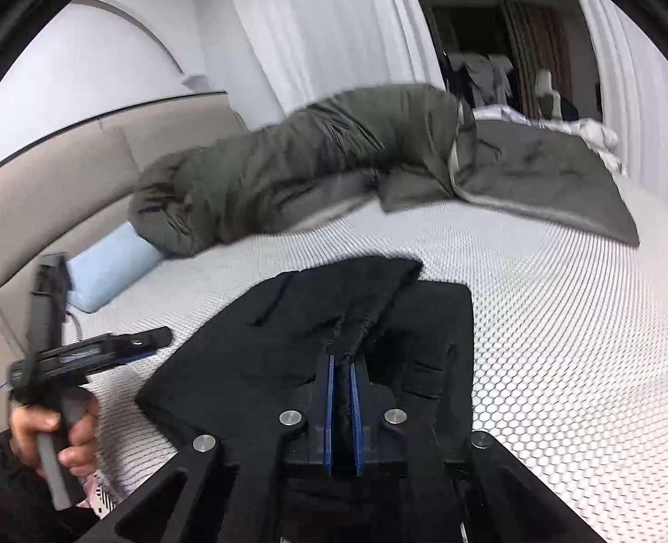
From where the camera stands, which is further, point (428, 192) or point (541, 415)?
point (428, 192)

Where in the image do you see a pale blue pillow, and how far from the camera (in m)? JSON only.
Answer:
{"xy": [109, 263], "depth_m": 0.651}

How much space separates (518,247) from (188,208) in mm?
849

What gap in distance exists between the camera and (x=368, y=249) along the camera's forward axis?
537 mm

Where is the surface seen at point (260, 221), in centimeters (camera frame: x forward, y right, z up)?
(75.5, -20.6, 14.1)

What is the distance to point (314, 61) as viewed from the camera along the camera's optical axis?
1.598 meters

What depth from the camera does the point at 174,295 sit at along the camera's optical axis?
553 millimetres

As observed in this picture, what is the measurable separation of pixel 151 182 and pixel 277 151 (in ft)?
1.659

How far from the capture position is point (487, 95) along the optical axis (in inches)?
110.82

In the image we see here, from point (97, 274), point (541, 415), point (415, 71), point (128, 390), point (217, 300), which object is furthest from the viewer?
point (415, 71)

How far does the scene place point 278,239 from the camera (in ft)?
2.342

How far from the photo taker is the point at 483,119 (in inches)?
33.46

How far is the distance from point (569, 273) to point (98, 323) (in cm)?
98.8

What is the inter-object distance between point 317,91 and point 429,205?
1609 millimetres

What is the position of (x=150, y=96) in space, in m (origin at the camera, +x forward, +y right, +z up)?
(1.312, -1.239, 1.221)

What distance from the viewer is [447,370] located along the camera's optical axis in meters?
0.220

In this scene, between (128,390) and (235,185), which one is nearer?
(128,390)

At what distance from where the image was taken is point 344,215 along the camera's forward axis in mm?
765
